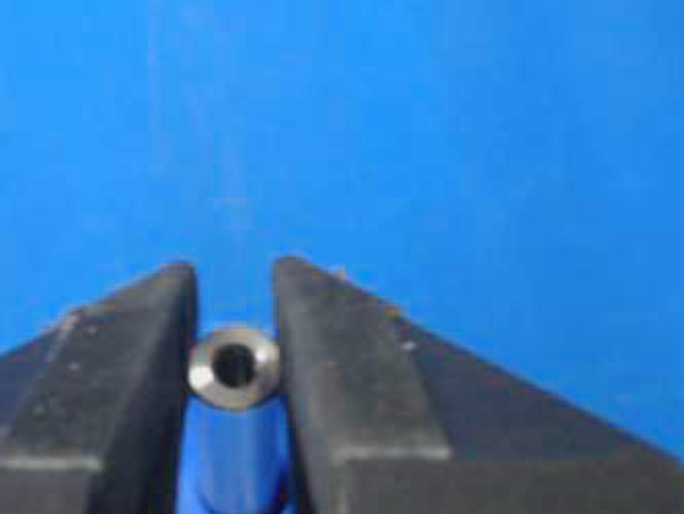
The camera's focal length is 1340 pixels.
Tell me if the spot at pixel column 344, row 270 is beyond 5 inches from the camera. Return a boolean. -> true
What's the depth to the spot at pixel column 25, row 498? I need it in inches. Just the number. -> 3.5
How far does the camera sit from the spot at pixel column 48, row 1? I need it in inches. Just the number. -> 11.0
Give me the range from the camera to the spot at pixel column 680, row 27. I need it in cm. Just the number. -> 30.0
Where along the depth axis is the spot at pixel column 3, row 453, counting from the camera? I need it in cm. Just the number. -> 9.7
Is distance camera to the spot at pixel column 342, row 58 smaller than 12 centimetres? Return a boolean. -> false
